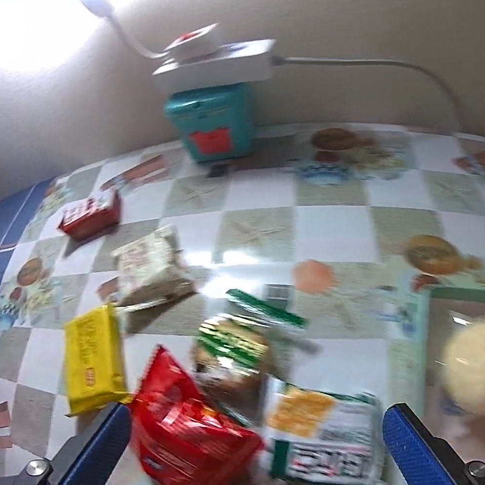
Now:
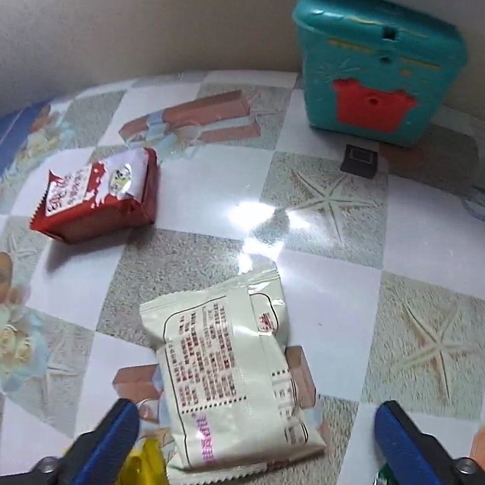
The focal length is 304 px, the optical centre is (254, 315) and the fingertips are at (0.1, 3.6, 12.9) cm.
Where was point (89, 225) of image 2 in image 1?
[88, 227]
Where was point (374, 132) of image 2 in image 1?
[222, 154]
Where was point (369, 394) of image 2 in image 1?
[215, 260]
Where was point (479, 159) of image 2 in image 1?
[294, 145]
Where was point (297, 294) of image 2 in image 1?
[182, 230]
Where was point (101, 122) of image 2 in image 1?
[89, 185]
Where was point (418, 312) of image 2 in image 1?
[243, 221]
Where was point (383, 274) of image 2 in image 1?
[223, 212]
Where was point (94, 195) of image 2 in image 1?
[89, 211]
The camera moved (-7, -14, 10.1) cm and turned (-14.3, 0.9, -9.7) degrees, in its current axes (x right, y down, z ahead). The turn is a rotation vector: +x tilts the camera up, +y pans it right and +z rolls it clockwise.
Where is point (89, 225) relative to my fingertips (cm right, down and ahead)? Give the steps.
Same point in image 1: (88, 227)
Lens distortion: too large to triangulate
Depth ≈ 13.9 cm
Right of the camera ≈ -8.7 cm
Down from the camera ≈ -4.8 cm
From the fingertips = (right, down, depth) - fingertips = (-8.7, -4.8, 13.9) - (0.1, 3.6, 12.9) = (-8.8, -8.4, 1.0) cm
Between the fingers? no
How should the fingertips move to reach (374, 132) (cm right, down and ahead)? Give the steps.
Same point in image 1: (222, 154)
Lens distortion: too large to triangulate
Depth ≈ 13.8 cm
Right of the camera ≈ 6.7 cm
Down from the camera ≈ -10.2 cm
From the fingertips = (right, down, depth) - fingertips = (6.7, -10.2, 13.8) - (0.1, 3.6, 12.9) = (6.6, -13.8, 0.9) cm
Between the fingers? no
